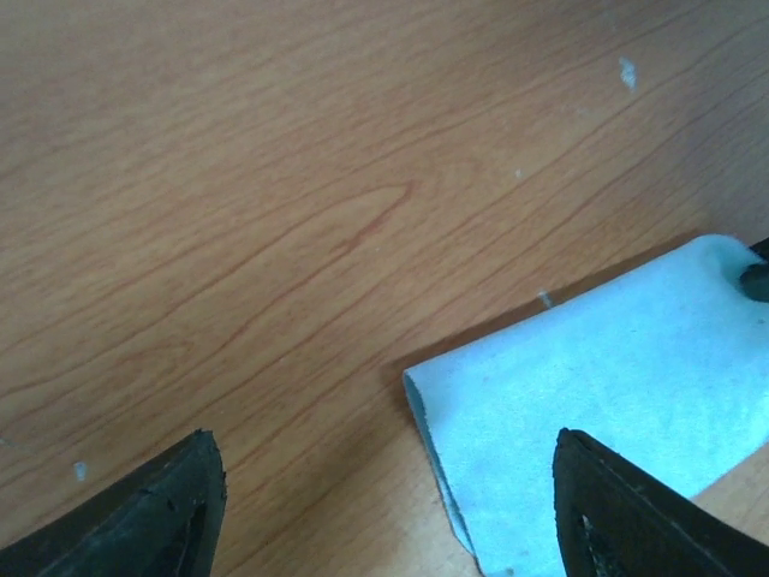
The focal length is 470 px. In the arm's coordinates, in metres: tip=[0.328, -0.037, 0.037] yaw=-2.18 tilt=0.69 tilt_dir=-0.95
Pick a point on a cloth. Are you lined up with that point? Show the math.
Cloth: pixel (650, 363)
Spot straight below the gripper: (359, 447)
Offset right in the picture ≈ 0.094 m
Offset up in the picture ≈ 0.023 m
Picture right, in the arm's axes = (cos(yaw), sin(yaw)) = (cos(-2.18), sin(-2.18)) = (-0.572, -0.820)
Picture up, in the arm's axes = (-sin(yaw), cos(yaw)) = (0.820, -0.572)
Move = offset right × picture right + offset up × picture up = 0.094 × (-0.572, -0.820) + 0.023 × (0.820, -0.572) = (-0.035, -0.090) m
New position = tip + move = (0.328, -0.037) + (-0.035, -0.090) = (0.293, -0.127) m
Distance to move = √((-0.035)² + (-0.090)²) = 0.097 m
Lined up (within 0.02 m)? 0.097 ≥ 0.02, so no
